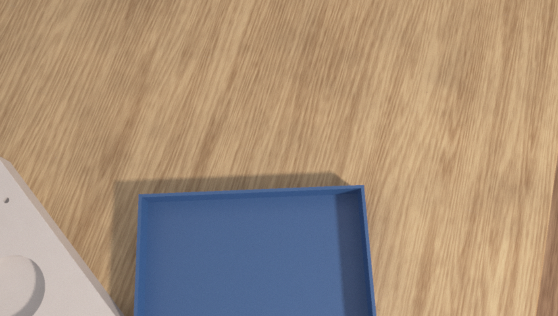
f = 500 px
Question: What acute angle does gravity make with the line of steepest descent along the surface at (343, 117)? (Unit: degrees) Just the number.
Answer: 90

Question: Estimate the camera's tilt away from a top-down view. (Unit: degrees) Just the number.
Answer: 17

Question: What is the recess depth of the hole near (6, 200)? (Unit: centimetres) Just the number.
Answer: 0.4

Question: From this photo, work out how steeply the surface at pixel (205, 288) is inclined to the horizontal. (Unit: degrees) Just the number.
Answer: 0

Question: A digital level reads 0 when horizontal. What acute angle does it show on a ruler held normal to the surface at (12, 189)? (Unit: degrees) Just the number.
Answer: 90

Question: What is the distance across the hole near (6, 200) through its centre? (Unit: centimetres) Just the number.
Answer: 0.4

